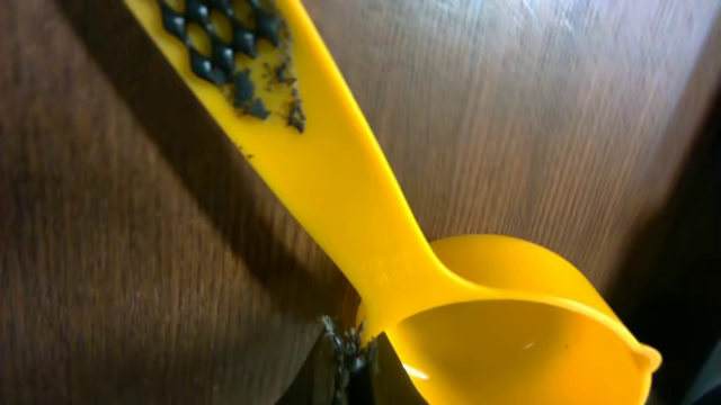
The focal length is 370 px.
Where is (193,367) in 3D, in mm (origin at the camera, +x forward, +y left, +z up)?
(95, 43, -43)

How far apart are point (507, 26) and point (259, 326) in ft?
0.320

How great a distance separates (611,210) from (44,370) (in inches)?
6.50

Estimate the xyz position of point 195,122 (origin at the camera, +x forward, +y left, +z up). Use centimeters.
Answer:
(7.4, 3.3, 1.6)

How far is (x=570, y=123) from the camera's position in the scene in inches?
4.04

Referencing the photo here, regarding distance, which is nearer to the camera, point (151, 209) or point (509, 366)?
point (151, 209)

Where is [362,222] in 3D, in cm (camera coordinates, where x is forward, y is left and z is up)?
(7.0, -0.1, -0.4)

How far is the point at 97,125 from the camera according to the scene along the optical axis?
2.72 inches

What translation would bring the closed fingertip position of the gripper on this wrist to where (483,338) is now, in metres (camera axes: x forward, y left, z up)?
(0.016, -0.039, -0.007)

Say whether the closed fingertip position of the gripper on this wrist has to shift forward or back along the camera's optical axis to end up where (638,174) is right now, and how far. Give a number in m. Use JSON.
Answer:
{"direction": "forward", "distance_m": 0.024}

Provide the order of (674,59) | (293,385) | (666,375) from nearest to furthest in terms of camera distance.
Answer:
(293,385)
(674,59)
(666,375)

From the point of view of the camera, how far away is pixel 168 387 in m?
0.095

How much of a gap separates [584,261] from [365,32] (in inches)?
4.26

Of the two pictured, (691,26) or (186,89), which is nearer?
(186,89)

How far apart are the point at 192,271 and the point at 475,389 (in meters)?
0.092

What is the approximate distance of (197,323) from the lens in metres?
0.091

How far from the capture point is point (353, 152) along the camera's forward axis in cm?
6.5

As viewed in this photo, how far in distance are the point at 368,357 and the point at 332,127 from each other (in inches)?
1.75

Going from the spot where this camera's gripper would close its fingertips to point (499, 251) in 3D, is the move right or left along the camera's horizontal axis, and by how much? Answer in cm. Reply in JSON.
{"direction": "right", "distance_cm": 3.9}

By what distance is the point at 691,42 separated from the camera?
10.5 cm

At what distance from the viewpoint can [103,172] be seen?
0.072m

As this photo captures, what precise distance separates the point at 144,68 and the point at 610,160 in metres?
0.126

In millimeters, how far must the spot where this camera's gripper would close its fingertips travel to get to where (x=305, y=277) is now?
20

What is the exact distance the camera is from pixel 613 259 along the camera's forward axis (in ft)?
0.431

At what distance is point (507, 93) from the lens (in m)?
0.093

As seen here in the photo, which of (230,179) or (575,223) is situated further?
(575,223)

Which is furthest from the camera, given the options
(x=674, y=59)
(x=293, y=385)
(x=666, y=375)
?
(x=666, y=375)
